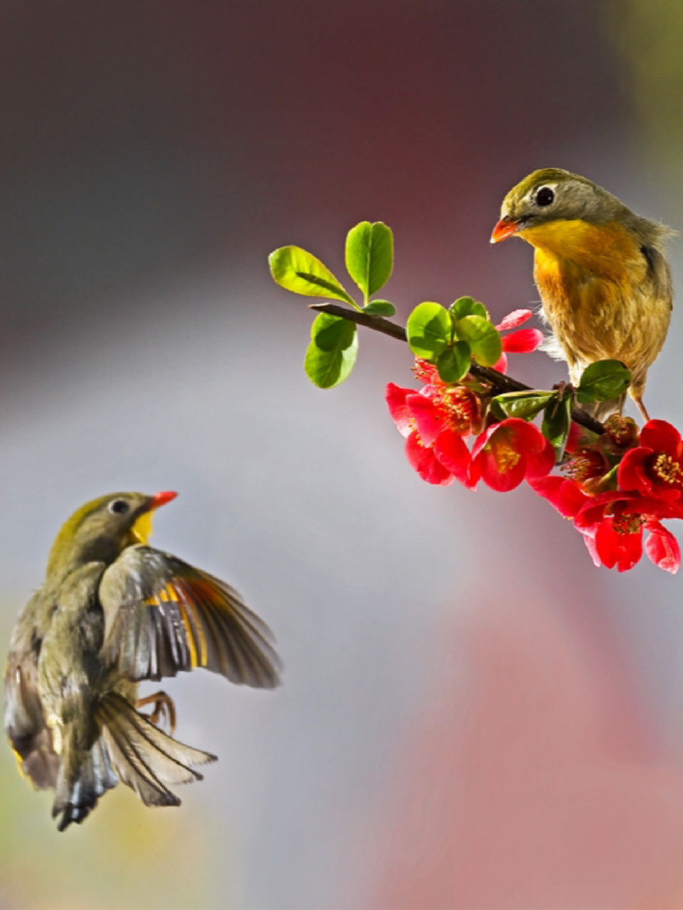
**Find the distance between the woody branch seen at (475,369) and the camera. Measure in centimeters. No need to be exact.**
Roughly 29 cm

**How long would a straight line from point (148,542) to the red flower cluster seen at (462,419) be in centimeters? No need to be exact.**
Roughly 34 cm

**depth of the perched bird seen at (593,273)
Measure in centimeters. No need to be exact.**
Roughly 41 cm

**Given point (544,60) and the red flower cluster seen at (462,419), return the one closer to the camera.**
The red flower cluster seen at (462,419)

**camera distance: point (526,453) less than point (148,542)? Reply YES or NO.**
YES

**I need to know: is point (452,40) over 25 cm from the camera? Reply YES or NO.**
YES

